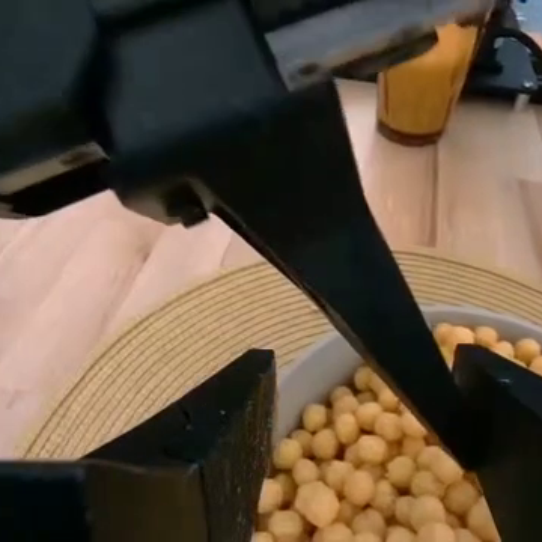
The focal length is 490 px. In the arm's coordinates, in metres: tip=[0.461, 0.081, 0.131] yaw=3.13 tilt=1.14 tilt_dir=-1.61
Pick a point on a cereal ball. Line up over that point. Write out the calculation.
Cereal ball: pixel (318, 503)
Going straight down, the gripper lands at: (340, 491)
Error right in the picture ≈ -0.007 m
Error up in the picture ≈ -0.004 m
Picture right, in the arm's axes = (cos(yaw), sin(yaw)) = (cos(3.13), sin(3.13)) = (-1.000, 0.012)
Picture up, in the arm's axes = (-sin(yaw), cos(yaw)) = (-0.012, -1.000)
Move = error right × picture right + error up × picture up = -0.007 × (-1.000, 0.012) + (-0.004) × (-0.012, -1.000) = (0.007, 0.004) m
Goal = tip + move = (0.461, 0.081) + (0.007, 0.004) = (0.468, 0.085) m
Length of the move = √(0.007² + 0.004²) = 0.008 m
Already lined up (within 0.02 m)? 0.008 < 0.02, so yes
